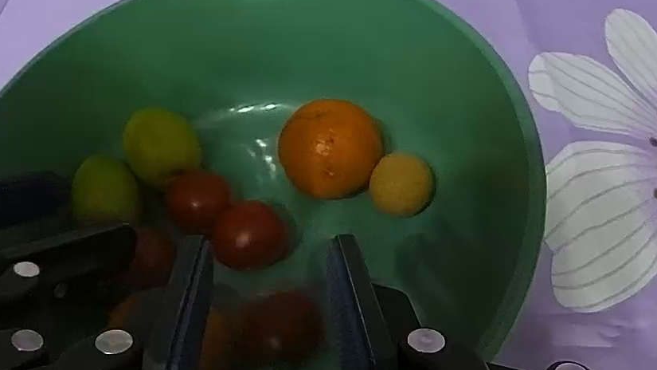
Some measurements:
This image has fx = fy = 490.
- Would the small yellow fruit seen at (401, 186) make it through a 2.3 in-wide passage? Write 1 for yes and 0 for no.
- 1
- What is the depth value of the green bowl?
- About 9 in
- Of the two, the tomato seen at (197, 196) and the red fruit seen at (282, 329), which one is farther back?
- The tomato
